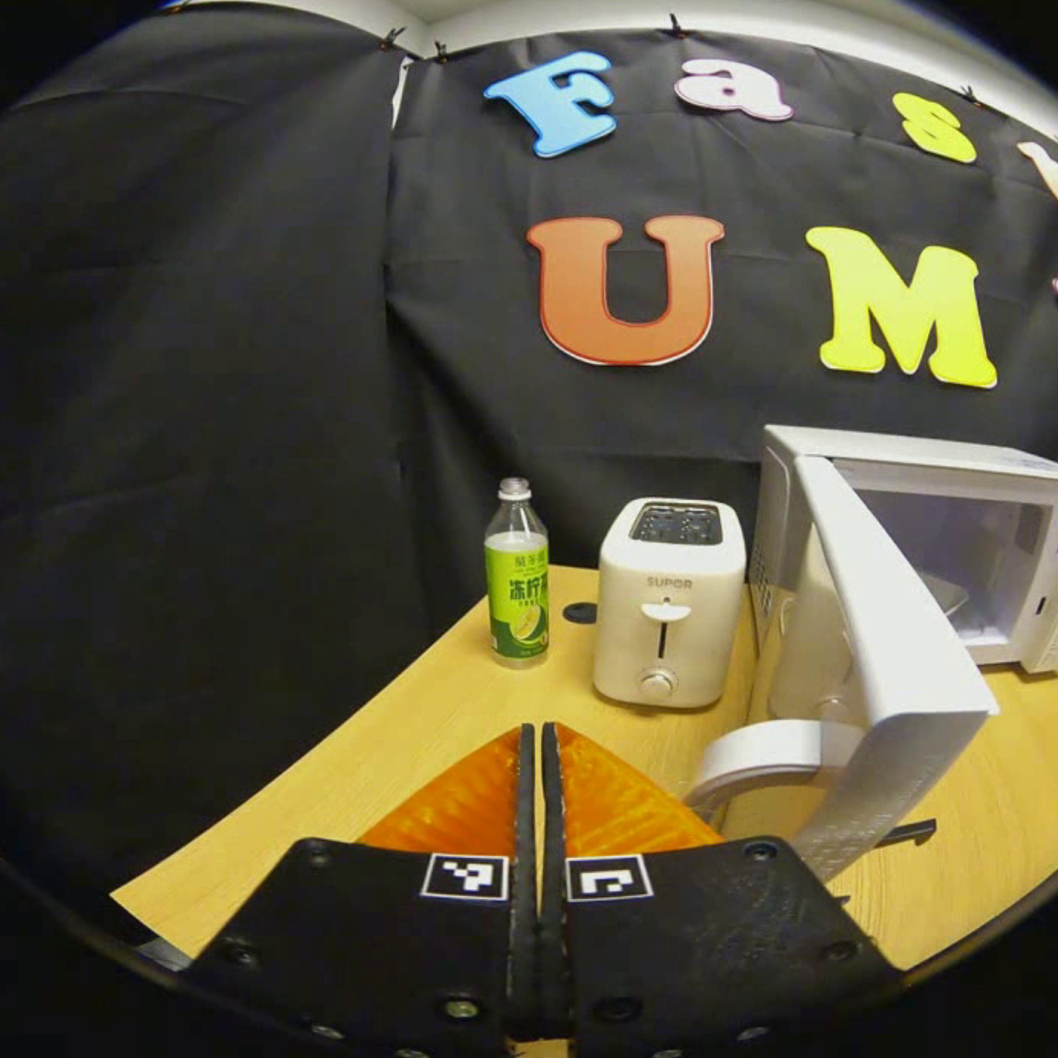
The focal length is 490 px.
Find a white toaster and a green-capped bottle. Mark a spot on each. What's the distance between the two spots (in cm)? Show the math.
White toaster: pixel (675, 548), depth: about 38.2 cm
Green-capped bottle: pixel (512, 540), depth: about 44.1 cm
Difference in the image plane: about 13.4 cm
Depth difference = 44.1 - 38.2 = 5.9 cm
Straight-line distance = sqrt(difference in the image plane^2 + depth difference^2) = sqrt(13.4^2 + 5.9^2) = 14.6 cm
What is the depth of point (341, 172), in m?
0.558
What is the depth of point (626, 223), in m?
0.638
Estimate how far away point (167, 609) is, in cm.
50.6
